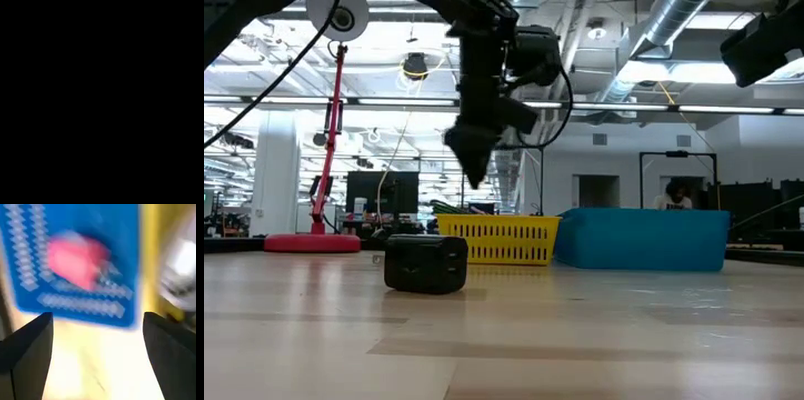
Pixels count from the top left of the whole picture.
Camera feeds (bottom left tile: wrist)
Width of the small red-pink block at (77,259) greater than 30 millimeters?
Yes.

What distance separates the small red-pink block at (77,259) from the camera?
Its depth is about 0.192 meters.

